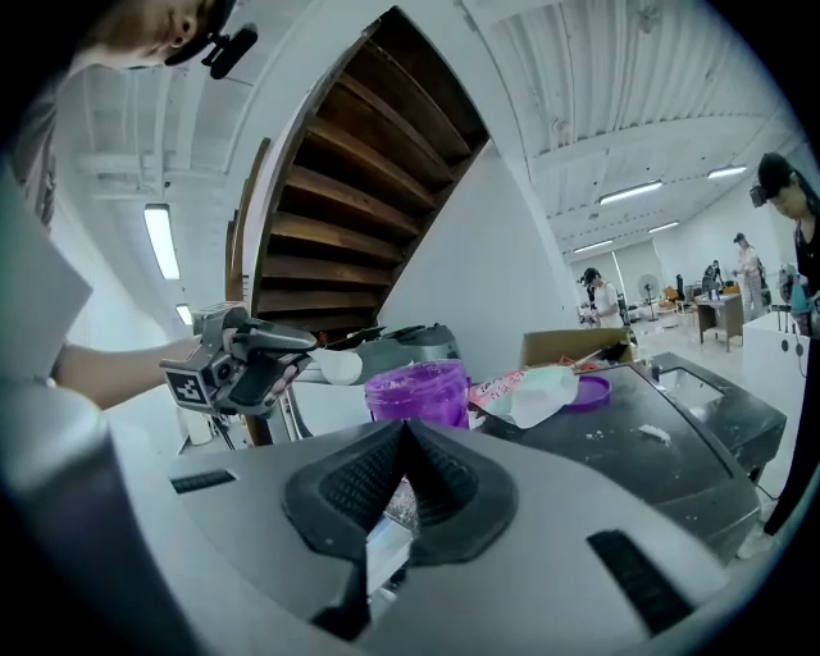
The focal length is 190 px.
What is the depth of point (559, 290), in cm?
118.9
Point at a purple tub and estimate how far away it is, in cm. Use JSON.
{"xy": [420, 390], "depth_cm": 23.8}
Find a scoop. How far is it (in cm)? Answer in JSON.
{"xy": [340, 368], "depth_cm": 20.5}
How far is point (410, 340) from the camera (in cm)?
122.1
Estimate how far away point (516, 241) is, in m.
1.288
